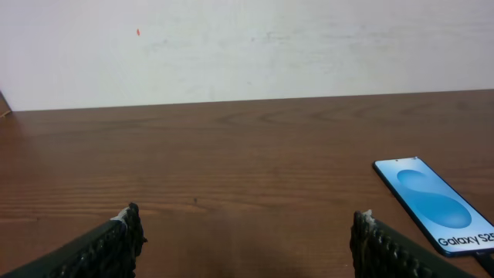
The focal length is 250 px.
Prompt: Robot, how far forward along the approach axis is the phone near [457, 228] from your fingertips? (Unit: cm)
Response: approximately 13.2 centimetres

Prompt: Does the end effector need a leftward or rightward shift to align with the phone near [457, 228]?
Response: right

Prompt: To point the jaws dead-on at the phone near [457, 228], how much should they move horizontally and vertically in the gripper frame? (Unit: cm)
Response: right 23.0 centimetres / down 13.7 centimetres

